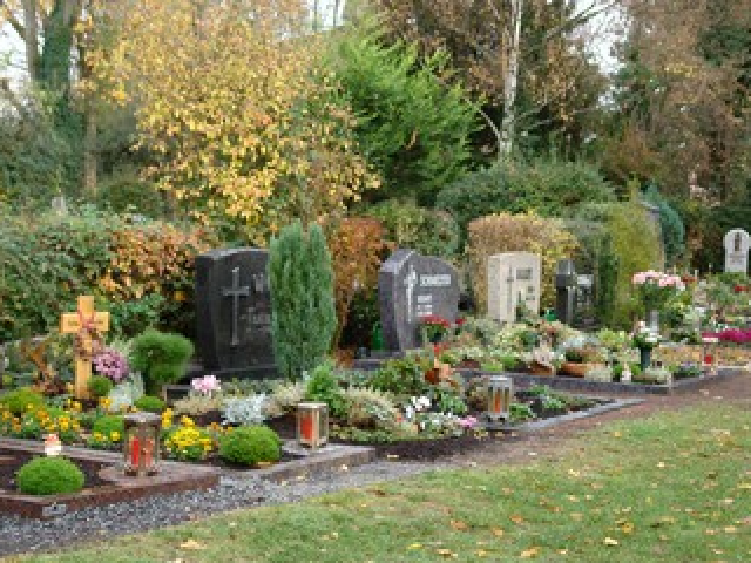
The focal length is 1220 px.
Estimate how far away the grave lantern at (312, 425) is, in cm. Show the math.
Endpoints: (312, 402), (312, 449)
True size ≈ 38.7 cm
Apparent size = 449 - 402 = 47 px
Depth = focal length · true size / apparent size = 1220 · 38.7 / 47 = 1004.6 cm
